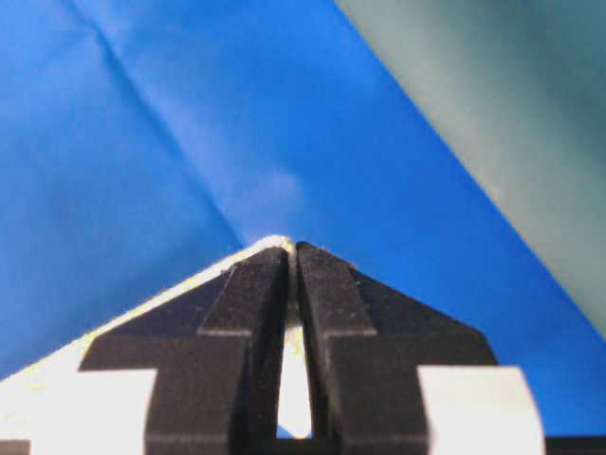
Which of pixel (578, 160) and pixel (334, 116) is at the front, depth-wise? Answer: pixel (578, 160)
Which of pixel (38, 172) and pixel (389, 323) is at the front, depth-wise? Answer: pixel (389, 323)
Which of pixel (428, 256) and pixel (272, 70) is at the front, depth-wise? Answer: pixel (428, 256)
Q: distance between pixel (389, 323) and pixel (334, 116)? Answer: 10.3 inches
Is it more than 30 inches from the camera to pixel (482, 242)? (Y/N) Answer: N
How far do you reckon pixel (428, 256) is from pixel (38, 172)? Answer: 8.6 inches
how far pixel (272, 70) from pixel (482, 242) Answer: 6.0 inches
